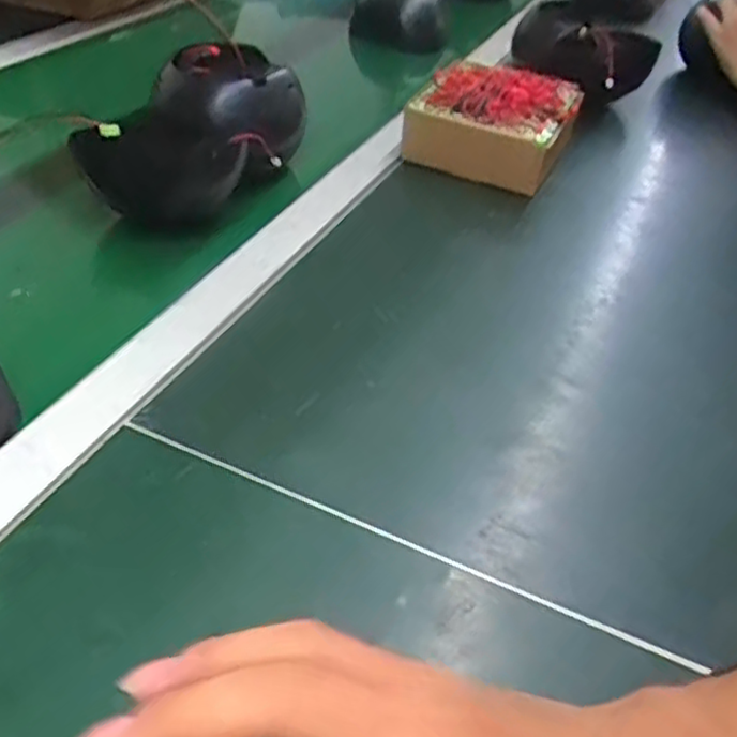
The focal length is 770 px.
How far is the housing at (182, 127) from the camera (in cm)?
63.0
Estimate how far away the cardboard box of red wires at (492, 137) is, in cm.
75.7
